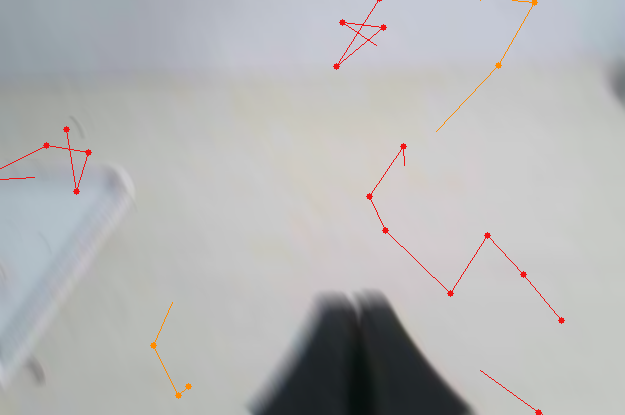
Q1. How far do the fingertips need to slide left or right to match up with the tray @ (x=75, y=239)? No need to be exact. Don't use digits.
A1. Left: twenty centimetres

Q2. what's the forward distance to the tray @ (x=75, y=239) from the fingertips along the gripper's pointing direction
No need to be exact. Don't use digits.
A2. Thirty centimetres

